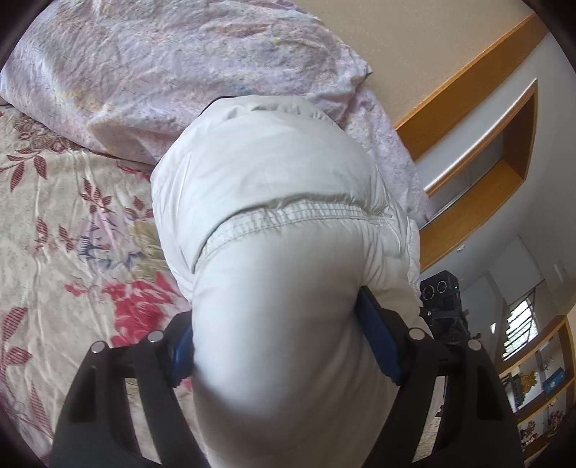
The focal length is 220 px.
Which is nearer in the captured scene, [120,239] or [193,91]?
[120,239]

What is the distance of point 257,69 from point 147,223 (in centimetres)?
22.9

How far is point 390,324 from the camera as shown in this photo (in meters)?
0.082

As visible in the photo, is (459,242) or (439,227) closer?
(459,242)

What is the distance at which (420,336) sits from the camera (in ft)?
0.235

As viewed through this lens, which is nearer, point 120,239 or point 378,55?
point 120,239

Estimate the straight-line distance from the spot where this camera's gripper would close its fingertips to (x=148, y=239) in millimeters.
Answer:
153

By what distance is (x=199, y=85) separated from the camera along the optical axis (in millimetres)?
204

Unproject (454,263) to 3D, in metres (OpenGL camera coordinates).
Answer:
(1.628, -0.277, -1.685)

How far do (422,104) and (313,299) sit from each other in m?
0.641

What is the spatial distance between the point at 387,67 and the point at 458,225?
4.931ft

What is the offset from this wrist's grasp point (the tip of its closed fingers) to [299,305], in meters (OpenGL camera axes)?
(0.005, 0.008, 0.047)

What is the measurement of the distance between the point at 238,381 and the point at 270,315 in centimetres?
2.9

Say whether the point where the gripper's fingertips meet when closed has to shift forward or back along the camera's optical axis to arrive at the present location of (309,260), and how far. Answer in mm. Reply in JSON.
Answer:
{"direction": "back", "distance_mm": 41}

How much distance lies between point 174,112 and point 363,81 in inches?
14.31

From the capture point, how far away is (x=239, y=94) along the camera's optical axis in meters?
0.231

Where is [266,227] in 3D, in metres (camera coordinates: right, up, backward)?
(-0.008, 0.003, -0.091)

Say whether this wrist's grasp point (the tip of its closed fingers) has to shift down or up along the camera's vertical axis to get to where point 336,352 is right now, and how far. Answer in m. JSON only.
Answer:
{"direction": "down", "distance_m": 0.018}

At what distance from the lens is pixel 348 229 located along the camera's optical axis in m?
0.104

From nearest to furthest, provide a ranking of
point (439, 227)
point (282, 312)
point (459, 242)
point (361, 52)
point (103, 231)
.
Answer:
1. point (282, 312)
2. point (103, 231)
3. point (361, 52)
4. point (459, 242)
5. point (439, 227)

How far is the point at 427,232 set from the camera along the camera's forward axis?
1.535m

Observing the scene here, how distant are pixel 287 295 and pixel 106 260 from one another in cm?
16.6

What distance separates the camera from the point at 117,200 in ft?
0.588

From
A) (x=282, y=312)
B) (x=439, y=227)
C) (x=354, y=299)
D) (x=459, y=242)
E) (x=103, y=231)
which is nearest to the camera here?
(x=282, y=312)

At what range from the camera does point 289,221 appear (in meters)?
0.094

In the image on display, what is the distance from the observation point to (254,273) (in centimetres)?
8.3

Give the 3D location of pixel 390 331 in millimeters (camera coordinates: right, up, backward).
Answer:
(42, -40, -78)
